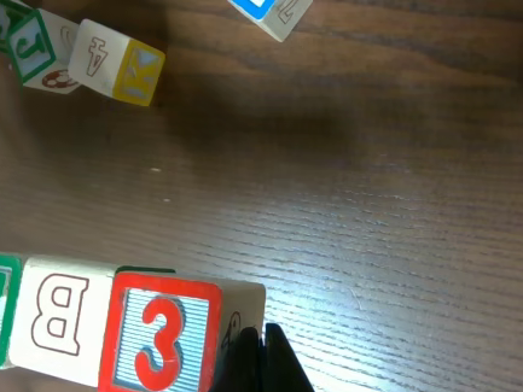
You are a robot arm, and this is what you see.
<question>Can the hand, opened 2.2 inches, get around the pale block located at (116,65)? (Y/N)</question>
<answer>Y</answer>
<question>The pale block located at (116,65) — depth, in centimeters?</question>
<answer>About 18.1 centimeters from the camera.</answer>
